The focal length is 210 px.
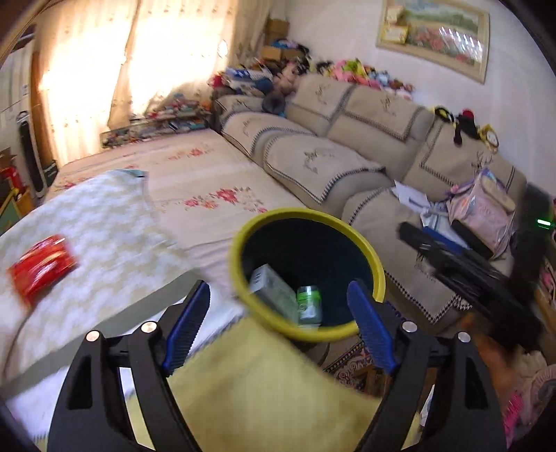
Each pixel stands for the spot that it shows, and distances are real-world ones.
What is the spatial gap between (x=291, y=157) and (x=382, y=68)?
4.174 ft

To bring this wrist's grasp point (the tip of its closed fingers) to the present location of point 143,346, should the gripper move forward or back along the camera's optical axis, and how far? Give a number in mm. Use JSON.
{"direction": "back", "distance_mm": 75}

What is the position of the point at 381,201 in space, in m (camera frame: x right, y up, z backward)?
(0.466, 0.122, -0.871)

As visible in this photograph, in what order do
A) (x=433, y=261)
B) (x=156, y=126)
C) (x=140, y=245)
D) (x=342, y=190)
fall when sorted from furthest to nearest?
(x=156, y=126), (x=342, y=190), (x=140, y=245), (x=433, y=261)

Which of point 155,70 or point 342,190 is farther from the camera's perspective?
point 155,70

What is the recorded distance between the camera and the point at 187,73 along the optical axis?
1.914 m

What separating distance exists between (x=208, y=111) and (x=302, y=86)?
1.133 m

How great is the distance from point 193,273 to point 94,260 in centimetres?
12.2

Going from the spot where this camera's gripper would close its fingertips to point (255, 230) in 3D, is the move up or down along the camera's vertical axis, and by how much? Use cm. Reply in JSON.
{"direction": "up", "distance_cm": 3.2}

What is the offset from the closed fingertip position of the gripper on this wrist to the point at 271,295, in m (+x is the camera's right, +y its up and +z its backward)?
(-0.008, -0.072, -0.204)

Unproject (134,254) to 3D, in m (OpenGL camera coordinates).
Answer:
(-0.152, -0.027, -0.190)

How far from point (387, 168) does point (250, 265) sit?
128.9 cm

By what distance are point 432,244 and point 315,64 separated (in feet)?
7.717

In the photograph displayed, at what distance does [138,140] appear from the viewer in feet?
5.981

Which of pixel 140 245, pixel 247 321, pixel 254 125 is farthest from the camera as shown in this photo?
pixel 254 125

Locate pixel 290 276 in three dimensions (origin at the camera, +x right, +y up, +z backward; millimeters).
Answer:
(27, -94, -418)

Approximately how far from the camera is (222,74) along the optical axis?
6.465ft

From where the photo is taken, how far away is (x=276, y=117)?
170.2 cm

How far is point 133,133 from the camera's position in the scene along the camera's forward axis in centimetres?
179.7

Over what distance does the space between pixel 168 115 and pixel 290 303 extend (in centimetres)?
243.5

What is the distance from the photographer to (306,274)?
1.375ft

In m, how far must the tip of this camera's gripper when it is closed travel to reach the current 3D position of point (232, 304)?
0.073

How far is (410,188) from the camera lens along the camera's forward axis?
1.031 m

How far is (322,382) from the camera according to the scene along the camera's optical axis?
0.136 metres

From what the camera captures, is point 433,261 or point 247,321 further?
point 247,321

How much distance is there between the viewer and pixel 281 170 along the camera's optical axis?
4.224 ft

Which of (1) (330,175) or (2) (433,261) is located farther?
(1) (330,175)
